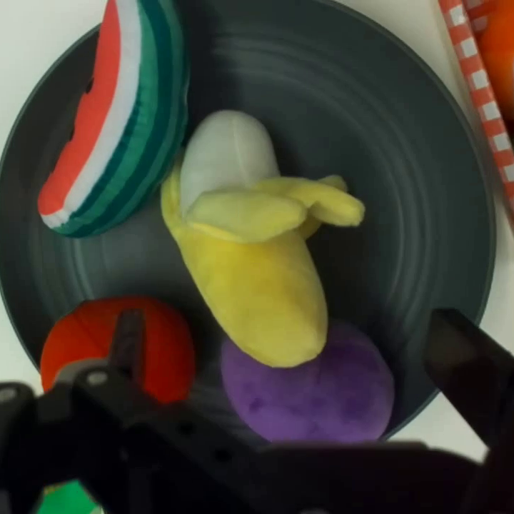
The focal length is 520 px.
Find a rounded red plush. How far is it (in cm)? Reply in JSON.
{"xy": [81, 334], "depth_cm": 26.0}
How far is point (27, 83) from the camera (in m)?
0.312
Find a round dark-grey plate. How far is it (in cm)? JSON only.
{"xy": [296, 63], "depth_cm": 25.3}
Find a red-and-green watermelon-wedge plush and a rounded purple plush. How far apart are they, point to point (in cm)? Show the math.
Red-and-green watermelon-wedge plush: at (118, 152), depth ~ 22.4 cm
Rounded purple plush: at (321, 400), depth ~ 23.5 cm
Gap across the image ~ 14.1 cm
Depth gap = 23.5 - 22.4 = 1.1 cm
Distance = sqrt(gap across the image**2 + depth gap**2) = sqrt(14.1**2 + 1.1**2) = 14.1 cm
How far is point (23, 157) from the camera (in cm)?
28.0
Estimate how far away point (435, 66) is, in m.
0.250
